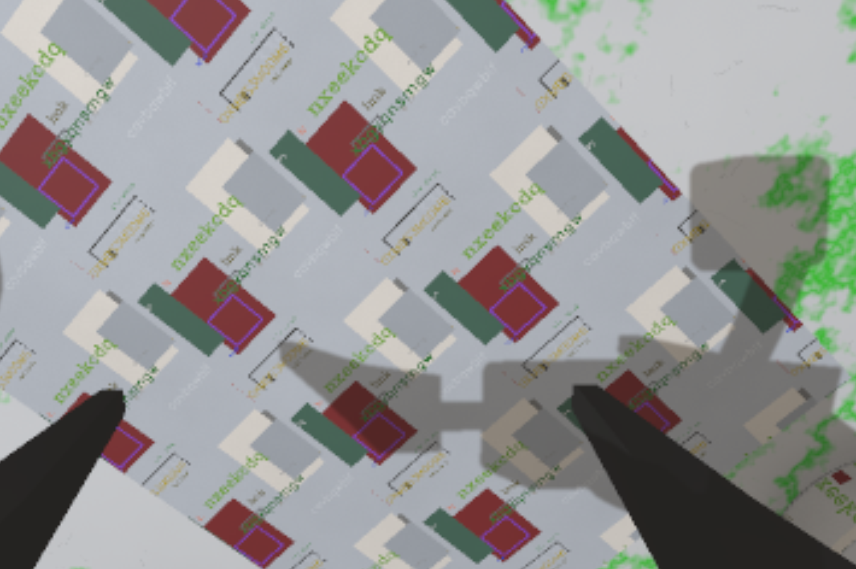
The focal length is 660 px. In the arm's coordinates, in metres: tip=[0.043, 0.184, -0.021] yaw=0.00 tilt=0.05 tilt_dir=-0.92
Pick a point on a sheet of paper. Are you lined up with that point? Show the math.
Sheet of paper: pixel (312, 223)
Spot straight below the gripper: (343, 294)
Error right in the picture ≈ -0.009 m
Error up in the picture ≈ 0.026 m
Picture right, in the arm's axes = (cos(yaw), sin(yaw)) = (cos(0.00), sin(0.00)) = (1.000, 0.000)
Picture up, in the arm's axes = (-sin(yaw), cos(yaw)) = (0.000, 1.000)
Move = error right · picture right + error up · picture up = -0.009 · (1.000, 0.000) + 0.026 · (0.000, 1.000) = (-0.009, 0.026) m
New position = tip + move = (0.043, 0.184) + (-0.009, 0.026) = (0.034, 0.210) m
Length of the move = √((-0.009)² + 0.026²) = 0.028 m
Lined up (within 0.02 m)? 0.028 ≥ 0.02, so no
